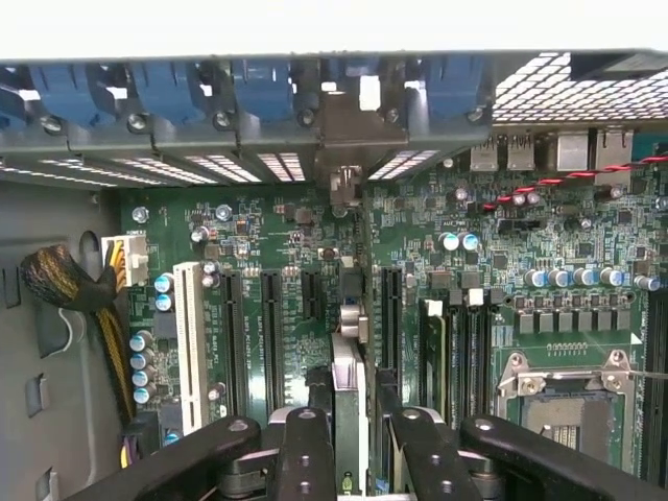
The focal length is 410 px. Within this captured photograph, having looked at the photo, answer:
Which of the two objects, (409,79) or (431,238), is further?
(431,238)

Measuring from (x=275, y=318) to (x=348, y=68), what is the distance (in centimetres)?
14.3

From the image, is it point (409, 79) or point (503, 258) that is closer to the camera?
point (409, 79)

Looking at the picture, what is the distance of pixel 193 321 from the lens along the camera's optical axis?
0.20 m

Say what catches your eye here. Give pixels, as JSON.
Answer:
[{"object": "gpu", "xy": [351, 351]}]

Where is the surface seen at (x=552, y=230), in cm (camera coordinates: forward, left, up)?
(21.4, -11.5, 1.3)

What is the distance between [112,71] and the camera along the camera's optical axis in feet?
0.30

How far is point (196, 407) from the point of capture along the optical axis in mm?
203

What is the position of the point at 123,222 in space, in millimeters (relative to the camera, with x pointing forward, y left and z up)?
(207, 106, 17)

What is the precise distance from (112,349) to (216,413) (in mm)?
62

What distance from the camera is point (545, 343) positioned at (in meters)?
0.22

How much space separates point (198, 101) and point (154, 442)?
0.609 feet

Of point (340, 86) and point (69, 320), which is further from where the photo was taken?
point (69, 320)

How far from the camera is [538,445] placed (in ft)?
0.30

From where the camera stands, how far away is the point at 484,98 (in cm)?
9.5

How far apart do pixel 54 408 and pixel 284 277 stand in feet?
0.37

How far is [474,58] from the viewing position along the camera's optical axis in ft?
0.26

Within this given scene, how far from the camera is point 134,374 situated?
207mm
